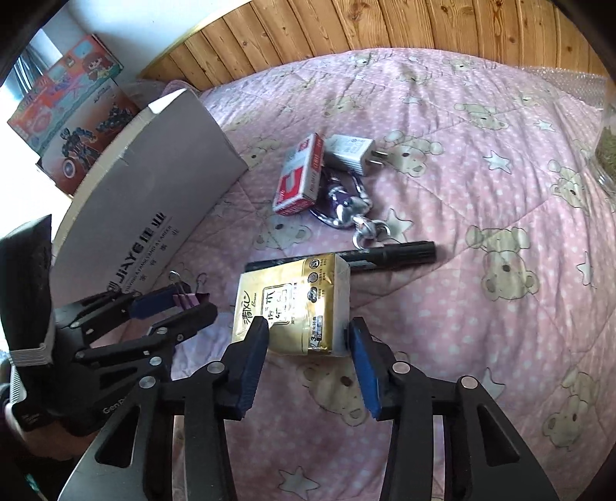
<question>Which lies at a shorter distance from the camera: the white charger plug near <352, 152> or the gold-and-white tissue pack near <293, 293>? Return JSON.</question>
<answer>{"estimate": "gold-and-white tissue pack"}</answer>
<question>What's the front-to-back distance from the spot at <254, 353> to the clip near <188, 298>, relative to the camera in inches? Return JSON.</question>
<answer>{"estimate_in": 3.3}</answer>
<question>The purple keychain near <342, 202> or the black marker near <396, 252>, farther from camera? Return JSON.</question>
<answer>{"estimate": "purple keychain"}</answer>
